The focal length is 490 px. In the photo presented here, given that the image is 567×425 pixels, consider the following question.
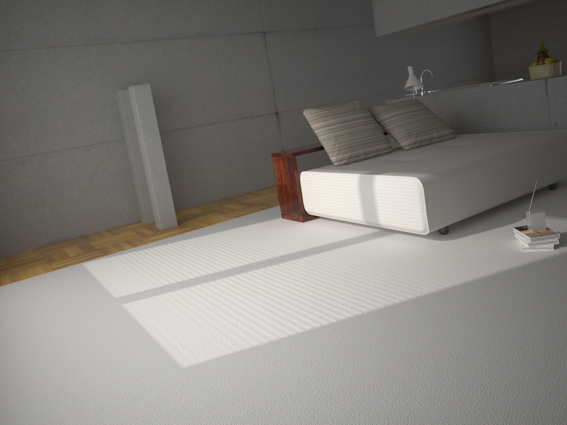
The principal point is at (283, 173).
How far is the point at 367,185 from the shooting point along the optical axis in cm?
403

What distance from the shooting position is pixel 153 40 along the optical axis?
21.3ft

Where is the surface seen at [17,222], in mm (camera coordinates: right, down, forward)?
(-3102, 569, 5707)

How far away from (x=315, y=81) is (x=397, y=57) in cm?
191

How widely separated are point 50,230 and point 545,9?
923 cm

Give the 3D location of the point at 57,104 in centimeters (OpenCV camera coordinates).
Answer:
(-272, -83, 589)

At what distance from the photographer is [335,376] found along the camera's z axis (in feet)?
7.02

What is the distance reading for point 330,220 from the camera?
15.9ft

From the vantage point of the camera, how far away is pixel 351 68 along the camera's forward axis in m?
8.28

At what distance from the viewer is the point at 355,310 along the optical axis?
2.75m

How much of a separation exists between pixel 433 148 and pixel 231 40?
3.52 metres

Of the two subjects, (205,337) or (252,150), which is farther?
(252,150)

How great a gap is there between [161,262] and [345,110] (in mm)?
2360

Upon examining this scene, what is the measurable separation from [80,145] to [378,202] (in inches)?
155

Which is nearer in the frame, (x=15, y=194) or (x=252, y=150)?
(x=15, y=194)

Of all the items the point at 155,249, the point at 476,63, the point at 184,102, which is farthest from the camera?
the point at 476,63

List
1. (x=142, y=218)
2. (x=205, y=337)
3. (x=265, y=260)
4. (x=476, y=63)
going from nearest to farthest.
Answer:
(x=205, y=337) < (x=265, y=260) < (x=142, y=218) < (x=476, y=63)

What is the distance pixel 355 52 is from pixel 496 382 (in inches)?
277

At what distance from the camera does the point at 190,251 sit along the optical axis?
456 cm

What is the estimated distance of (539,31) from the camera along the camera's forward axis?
9.40m

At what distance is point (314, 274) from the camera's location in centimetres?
343

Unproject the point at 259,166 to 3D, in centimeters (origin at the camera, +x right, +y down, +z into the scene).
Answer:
(-36, -10, 740)

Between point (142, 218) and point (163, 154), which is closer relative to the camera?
point (163, 154)
